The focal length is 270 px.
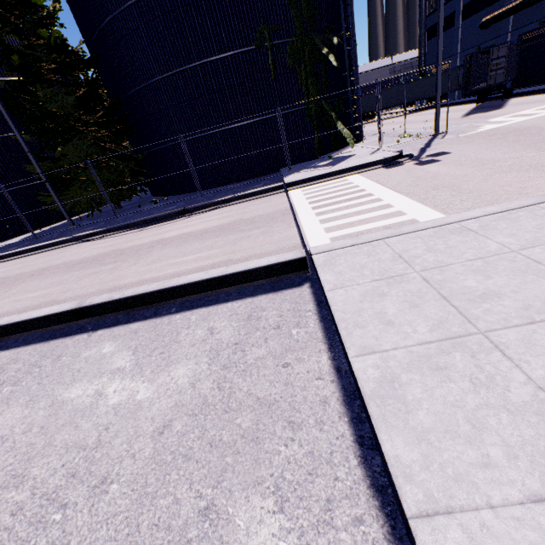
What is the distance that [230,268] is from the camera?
518cm

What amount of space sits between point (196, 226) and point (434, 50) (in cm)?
4825

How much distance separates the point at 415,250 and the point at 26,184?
989 inches

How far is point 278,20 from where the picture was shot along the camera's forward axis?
1362 cm

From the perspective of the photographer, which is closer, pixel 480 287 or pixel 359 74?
pixel 480 287

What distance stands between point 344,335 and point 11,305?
8.77m

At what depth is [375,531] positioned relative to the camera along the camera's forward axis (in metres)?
1.78

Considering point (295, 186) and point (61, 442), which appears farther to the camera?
point (295, 186)

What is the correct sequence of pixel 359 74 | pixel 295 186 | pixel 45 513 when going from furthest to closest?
pixel 359 74
pixel 295 186
pixel 45 513

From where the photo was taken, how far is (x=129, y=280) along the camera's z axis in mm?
6730

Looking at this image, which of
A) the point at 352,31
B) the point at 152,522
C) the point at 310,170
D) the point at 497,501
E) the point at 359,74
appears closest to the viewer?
the point at 497,501

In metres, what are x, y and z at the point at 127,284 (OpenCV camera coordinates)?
(-3.47, 0.29, 6.51)

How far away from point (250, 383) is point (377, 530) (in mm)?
1792

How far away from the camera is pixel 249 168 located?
53.0 feet

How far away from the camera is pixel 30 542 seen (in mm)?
2076

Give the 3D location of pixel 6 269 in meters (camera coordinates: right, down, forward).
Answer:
(-10.93, -0.12, 11.20)

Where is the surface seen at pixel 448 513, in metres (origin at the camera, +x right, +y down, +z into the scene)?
(0.99, 1.37, 1.54)

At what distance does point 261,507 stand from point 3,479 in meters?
2.74

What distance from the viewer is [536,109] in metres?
14.8

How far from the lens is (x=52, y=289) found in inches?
298

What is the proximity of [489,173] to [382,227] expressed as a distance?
13.6 ft

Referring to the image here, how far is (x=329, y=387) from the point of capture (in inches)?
117

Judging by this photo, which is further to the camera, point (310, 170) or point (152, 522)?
point (310, 170)
